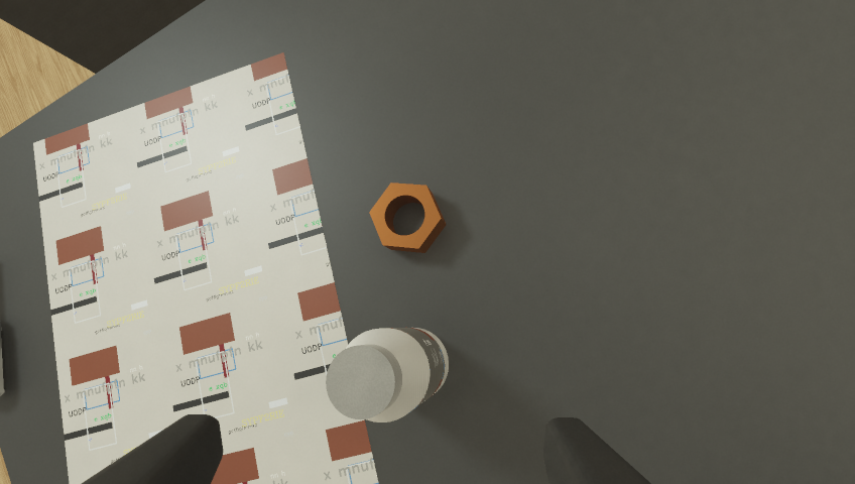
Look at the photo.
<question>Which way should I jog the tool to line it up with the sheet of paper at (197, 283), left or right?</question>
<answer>left</answer>
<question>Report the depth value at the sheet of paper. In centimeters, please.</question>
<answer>35.0</answer>
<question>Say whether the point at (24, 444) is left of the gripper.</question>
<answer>yes</answer>
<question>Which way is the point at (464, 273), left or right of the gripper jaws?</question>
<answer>right</answer>
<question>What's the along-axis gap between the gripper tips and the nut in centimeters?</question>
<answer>21.2</answer>
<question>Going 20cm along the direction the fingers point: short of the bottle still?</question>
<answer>no</answer>
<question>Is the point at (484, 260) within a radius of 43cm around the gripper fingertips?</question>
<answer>yes</answer>
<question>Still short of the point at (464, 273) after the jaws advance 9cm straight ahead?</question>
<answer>yes</answer>
